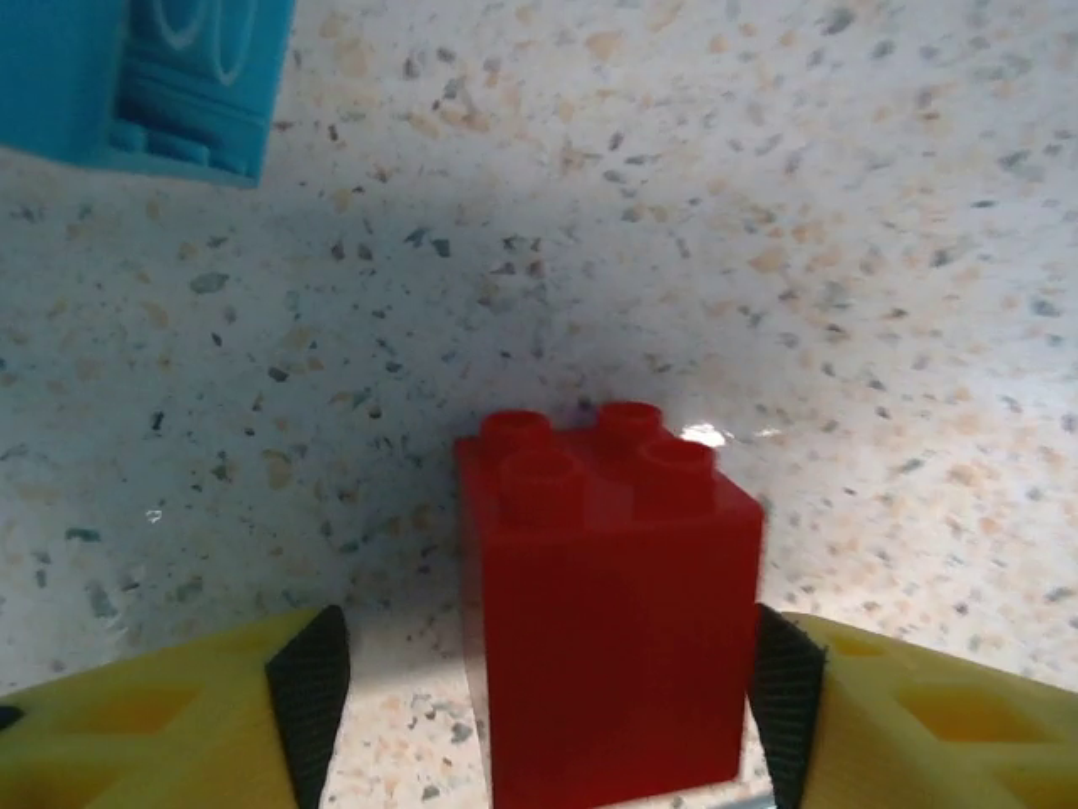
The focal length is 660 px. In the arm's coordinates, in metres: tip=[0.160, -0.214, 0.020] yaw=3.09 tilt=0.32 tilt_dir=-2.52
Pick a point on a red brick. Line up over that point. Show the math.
Red brick: pixel (607, 624)
Spot straight below the gripper: (547, 644)
Error right in the picture ≈ 0.002 m
Error up in the picture ≈ 0.016 m
Picture right, in the arm's axes = (cos(yaw), sin(yaw)) = (cos(3.09), sin(3.09)) = (-0.999, 0.052)
Picture up, in the arm's axes = (-sin(yaw), cos(yaw)) = (-0.052, -0.999)
Move = error right × picture right + error up × picture up = 0.002 × (-0.999, 0.052) + 0.016 × (-0.052, -0.999) = (-0.003, -0.016) m
Target = tip + move = (0.160, -0.214) + (-0.003, -0.016) = (0.157, -0.230) m
Length of the move = √((-0.003)² + (-0.016)²) = 0.016 m
Lined up to begin with (within 0.02 m)? 0.016 < 0.02, so yes
